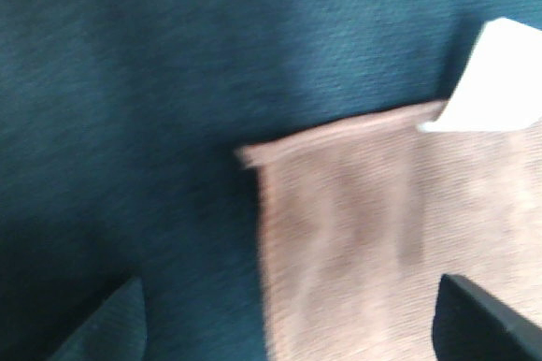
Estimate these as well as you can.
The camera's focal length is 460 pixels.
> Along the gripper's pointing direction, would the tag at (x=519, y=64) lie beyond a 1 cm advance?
yes
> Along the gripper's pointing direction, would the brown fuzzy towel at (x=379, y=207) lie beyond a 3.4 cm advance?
no
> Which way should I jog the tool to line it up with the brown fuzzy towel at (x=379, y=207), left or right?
Right.
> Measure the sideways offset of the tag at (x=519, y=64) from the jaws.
Maybe 2.3 in to the right.
